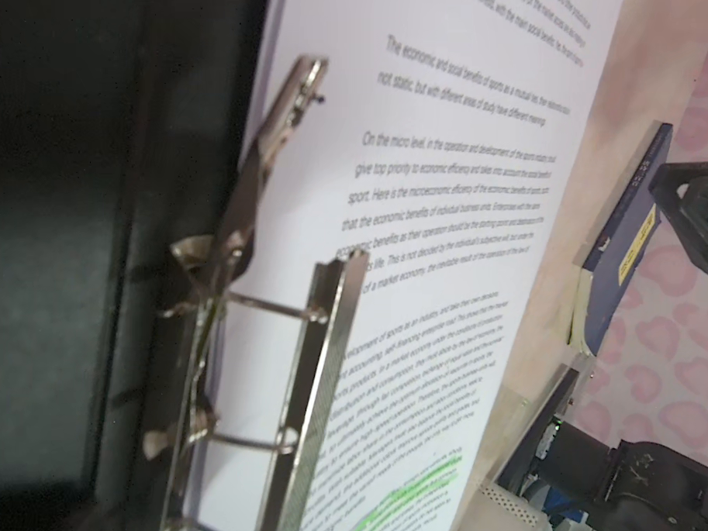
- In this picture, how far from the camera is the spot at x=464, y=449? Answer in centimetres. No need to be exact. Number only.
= 29
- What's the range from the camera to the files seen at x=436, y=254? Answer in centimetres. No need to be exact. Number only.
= 17
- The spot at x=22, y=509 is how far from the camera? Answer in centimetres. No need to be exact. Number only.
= 9
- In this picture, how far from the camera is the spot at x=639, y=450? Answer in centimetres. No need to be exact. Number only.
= 51
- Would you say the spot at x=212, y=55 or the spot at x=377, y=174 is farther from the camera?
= spot at x=377, y=174
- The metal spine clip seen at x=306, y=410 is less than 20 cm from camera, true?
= yes
